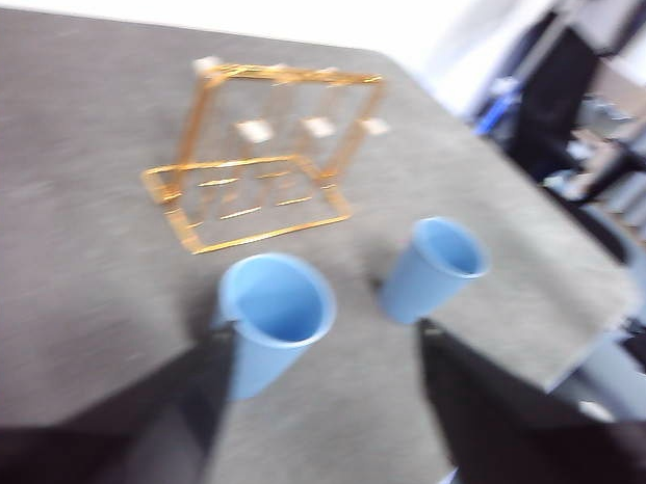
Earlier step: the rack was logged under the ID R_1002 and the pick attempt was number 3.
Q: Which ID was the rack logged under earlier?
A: R_1002
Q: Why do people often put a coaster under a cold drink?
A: A coaster catches the moisture that forms on the outside of the glass, so it doesn't mark the table.
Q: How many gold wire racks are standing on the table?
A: There is one gold wire rack on the table.
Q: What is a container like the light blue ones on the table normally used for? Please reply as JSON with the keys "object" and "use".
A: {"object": "cup", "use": "holding drinks"}
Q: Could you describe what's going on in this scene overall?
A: A grey tabletop holds some light blue cups and a gold-coloured wire rack with white tips. Dark, blurry gripper fingers reach in from the bottom edge, and a cluttered area is visible off to the right. The whole picture is rather blurred.
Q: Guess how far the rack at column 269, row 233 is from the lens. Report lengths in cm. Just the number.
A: 55
